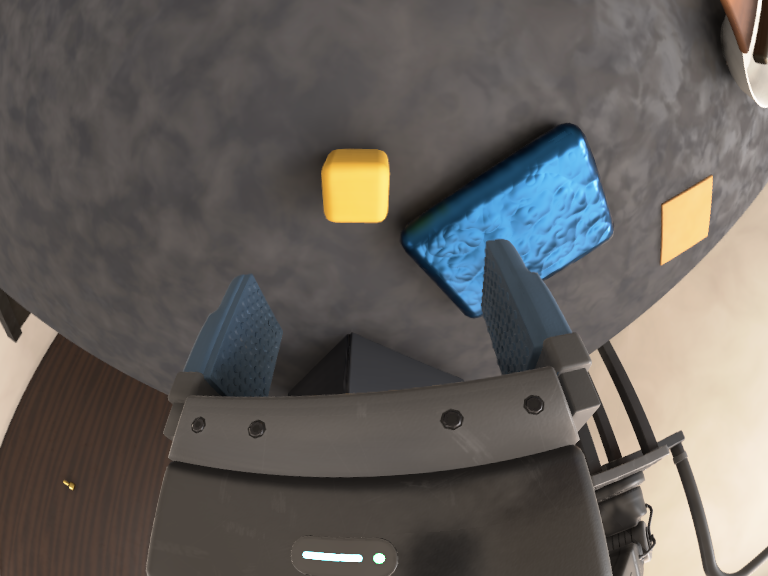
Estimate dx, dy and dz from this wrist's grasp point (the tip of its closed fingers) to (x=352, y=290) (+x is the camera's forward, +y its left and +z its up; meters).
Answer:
(0.182, 0.026, -0.001)

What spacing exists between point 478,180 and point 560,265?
0.382 feet

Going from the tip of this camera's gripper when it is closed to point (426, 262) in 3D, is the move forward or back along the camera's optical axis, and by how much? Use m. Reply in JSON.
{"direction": "forward", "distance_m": 0.124}

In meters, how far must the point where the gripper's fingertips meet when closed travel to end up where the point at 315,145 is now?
0.146

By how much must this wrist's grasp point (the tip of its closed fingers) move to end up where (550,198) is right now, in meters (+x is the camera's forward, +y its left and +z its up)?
(0.083, -0.135, 0.071)

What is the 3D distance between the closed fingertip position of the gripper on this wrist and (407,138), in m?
0.142

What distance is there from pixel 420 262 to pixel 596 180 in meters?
0.165

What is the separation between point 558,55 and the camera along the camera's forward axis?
162mm

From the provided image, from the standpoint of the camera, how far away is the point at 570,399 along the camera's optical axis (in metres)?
0.063

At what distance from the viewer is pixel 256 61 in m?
0.168

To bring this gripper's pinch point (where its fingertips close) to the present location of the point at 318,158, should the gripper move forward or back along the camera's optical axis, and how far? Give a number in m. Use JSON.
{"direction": "forward", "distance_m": 0.092}

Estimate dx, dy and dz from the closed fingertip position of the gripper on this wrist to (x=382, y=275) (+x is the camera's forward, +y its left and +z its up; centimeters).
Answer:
(17.0, -0.4, 1.3)

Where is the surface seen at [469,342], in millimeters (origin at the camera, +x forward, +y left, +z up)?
(374, -106, -68)

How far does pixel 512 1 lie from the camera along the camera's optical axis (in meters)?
0.139

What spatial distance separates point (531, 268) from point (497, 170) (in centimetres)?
9.8

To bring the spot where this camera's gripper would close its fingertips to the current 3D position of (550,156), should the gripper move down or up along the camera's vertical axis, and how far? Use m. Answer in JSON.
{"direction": "up", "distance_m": 0.097}

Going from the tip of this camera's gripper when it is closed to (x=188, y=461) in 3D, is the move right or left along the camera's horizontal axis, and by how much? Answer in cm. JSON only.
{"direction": "left", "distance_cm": 4.1}

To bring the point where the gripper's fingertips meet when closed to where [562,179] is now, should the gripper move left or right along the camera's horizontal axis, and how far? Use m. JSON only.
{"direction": "right", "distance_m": 0.142}

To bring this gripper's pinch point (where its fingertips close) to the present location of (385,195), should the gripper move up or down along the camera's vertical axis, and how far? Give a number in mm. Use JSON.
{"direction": "up", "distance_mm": 63}

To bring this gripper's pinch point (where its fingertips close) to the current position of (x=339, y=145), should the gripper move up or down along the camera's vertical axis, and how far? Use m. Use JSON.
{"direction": "up", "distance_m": 0.108}
